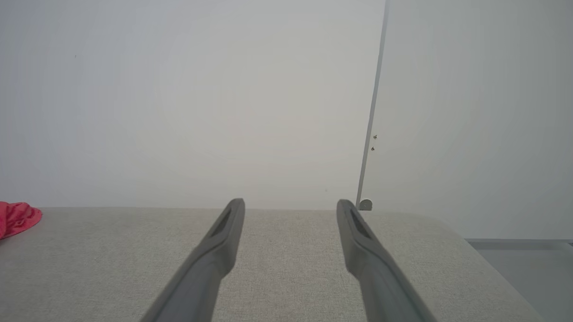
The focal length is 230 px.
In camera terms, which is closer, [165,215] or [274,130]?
[165,215]

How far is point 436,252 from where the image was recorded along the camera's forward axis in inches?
15.68

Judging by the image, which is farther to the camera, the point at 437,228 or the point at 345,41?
the point at 345,41

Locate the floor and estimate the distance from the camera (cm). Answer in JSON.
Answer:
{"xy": [521, 260], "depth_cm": 84.6}

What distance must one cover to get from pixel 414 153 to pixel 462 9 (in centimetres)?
38.4

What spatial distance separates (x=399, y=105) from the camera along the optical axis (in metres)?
0.683

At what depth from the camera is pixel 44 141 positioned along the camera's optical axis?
67.3cm

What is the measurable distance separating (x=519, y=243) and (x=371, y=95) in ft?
2.986

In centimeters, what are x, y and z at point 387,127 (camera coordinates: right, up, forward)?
(30.2, 9.9, 70.6)

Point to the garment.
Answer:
[7,217]

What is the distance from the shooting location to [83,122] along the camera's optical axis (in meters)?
0.653

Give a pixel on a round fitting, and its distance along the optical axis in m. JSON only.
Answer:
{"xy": [365, 203], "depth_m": 0.794}

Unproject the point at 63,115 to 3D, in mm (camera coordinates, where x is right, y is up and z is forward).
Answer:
(-623, 127, 648)

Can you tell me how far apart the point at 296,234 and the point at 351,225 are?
0.354 m

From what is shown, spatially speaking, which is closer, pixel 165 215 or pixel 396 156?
pixel 165 215

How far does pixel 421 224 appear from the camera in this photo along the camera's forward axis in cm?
48.8

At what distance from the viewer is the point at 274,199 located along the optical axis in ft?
2.395

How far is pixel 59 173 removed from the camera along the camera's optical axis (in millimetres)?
707

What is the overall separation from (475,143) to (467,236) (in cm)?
37.2

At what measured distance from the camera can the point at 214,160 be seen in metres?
0.687
